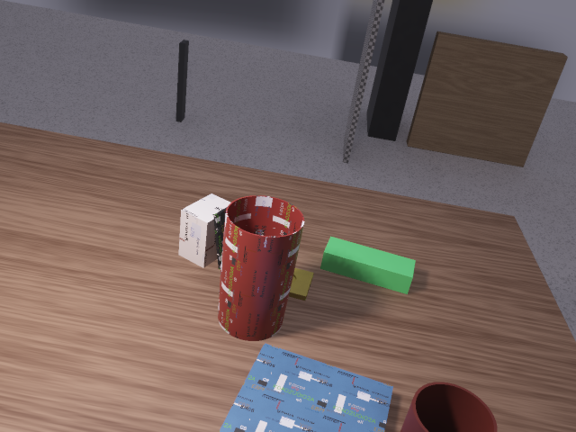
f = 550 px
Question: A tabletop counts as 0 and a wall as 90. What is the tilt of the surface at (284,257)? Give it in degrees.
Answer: Approximately 89 deg

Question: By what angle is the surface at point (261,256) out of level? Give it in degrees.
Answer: Approximately 89 deg

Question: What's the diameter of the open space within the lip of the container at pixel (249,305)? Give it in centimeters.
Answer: Approximately 8.8 centimetres

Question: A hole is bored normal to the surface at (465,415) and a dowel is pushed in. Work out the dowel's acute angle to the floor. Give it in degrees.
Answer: Approximately 0 deg

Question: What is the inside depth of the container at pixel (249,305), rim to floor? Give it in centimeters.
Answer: Approximately 15.2 centimetres

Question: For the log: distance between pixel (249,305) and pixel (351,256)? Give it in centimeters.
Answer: Approximately 22.1 centimetres

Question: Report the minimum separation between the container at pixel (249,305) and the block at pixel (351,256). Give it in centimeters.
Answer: Approximately 11.7 centimetres

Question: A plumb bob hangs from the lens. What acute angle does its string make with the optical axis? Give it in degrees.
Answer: Approximately 59 deg

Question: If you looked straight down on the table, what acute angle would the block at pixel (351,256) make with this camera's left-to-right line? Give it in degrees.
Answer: Approximately 16 deg

